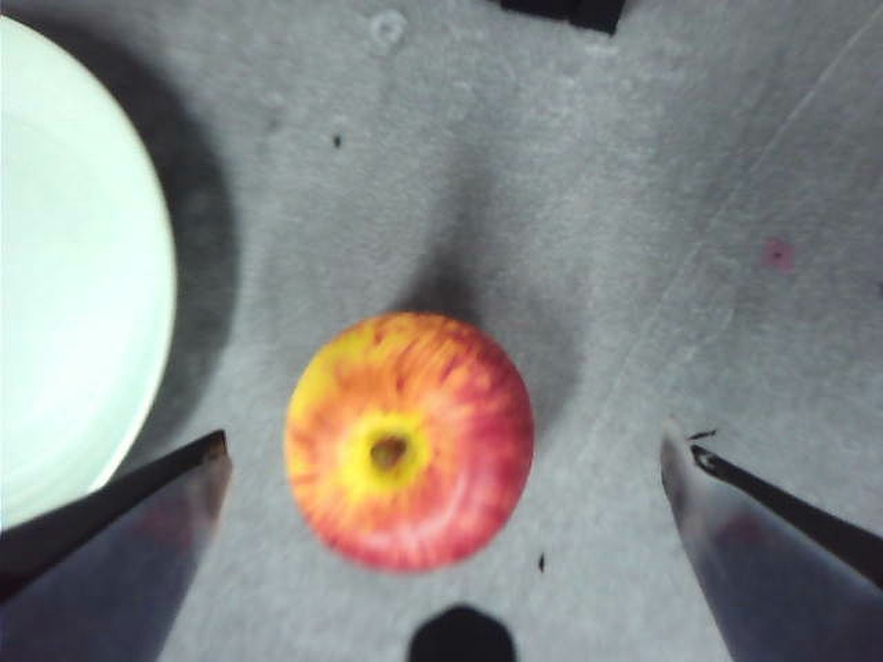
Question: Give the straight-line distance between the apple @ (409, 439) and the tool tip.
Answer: 2.6 centimetres

